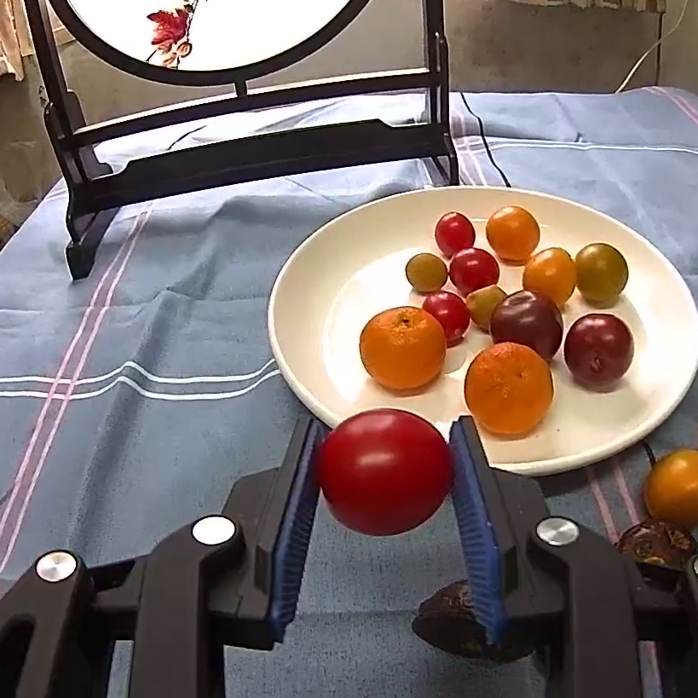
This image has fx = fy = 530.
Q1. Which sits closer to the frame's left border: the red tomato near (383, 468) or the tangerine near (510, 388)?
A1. The red tomato.

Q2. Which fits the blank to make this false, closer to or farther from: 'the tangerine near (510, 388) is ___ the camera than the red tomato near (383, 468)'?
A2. Closer to.

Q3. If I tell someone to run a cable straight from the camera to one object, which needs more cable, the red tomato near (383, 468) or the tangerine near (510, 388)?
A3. The tangerine.

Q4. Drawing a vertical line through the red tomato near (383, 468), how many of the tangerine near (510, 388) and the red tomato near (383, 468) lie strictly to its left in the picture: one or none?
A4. None.

